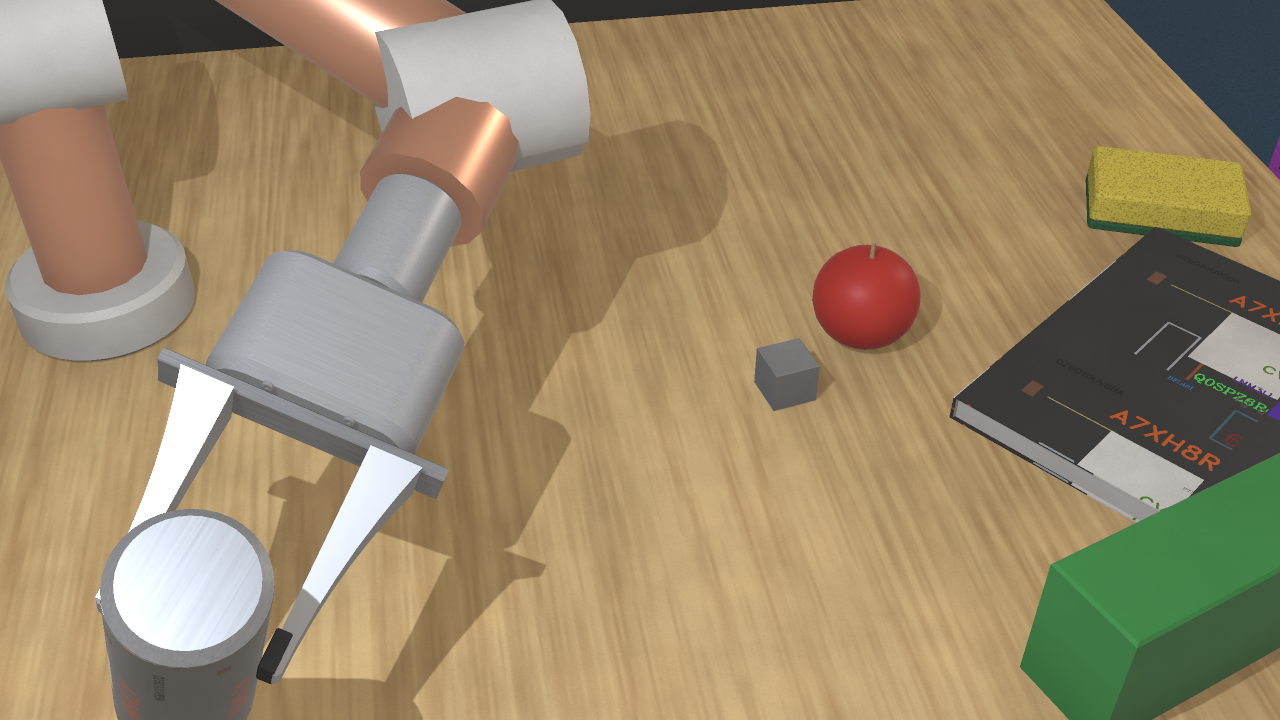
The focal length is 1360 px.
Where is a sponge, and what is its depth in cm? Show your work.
Position in the image: (1167, 195)
Edges: (1086, 187), (1249, 206)
Span in the image = √((1249 - 1086)² + (206 - 187)²) = 164 px
Actual span ≈ 9.9 cm
Distance = focal length · actual span / span in the image = 1360 · 9.9 / 164 = 82.1 cm
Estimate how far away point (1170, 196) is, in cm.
86.7
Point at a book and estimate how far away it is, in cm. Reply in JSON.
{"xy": [1142, 379], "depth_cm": 74.9}
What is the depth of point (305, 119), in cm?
98.8
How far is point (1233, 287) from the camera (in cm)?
81.3
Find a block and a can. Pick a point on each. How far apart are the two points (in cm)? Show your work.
Block: pixel (786, 374), depth ≈ 73.7 cm
Can: pixel (186, 617), depth ≈ 42.6 cm
Offset across the image ≈ 23.3 cm
Depth offset = 73.7 - 42.6 = 31.1 cm
Straight-line distance = √(offset across the image² + depth offset²) = √(23.3² + 31.1²) = 38.9 cm
